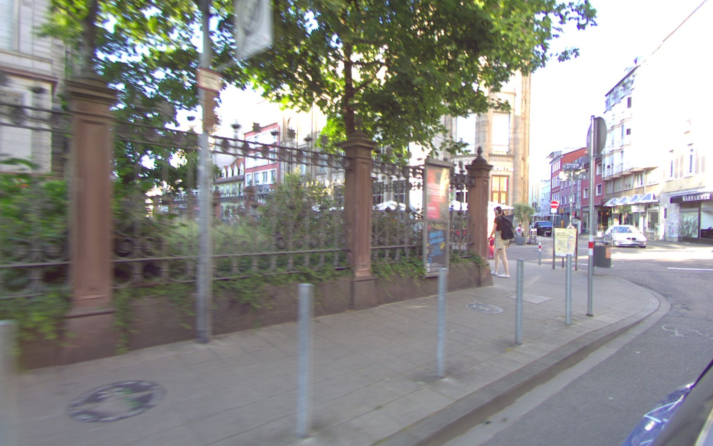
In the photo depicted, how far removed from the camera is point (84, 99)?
3.43 metres

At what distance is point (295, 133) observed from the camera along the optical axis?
5111mm

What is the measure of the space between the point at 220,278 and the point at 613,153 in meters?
55.5

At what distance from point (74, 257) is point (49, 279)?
2.62ft

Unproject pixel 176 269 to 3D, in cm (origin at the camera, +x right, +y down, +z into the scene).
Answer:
(-208, 51, 443)

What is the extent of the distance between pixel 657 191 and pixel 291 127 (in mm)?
43069

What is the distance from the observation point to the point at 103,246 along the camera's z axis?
3948mm

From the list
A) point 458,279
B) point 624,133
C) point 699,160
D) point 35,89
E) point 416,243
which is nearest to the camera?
point 35,89

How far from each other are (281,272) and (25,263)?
2.59m

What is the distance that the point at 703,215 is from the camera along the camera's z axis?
30085mm

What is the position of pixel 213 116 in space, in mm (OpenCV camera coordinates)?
(-1459, -1046, 3921)

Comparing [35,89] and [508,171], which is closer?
[35,89]

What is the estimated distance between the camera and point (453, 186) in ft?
28.4

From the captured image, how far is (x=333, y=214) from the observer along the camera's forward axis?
5598 mm

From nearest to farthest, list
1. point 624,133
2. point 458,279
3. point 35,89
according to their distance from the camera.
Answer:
1. point 35,89
2. point 458,279
3. point 624,133

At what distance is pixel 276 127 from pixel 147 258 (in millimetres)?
2108

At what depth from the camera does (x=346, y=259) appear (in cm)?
584

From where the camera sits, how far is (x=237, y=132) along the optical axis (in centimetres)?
450

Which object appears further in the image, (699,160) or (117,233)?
(699,160)

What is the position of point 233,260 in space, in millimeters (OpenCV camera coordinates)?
(-1652, 486, 5174)

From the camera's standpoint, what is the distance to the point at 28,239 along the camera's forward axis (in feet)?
11.4

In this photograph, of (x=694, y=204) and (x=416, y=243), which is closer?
(x=416, y=243)

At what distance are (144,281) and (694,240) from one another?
3947 cm
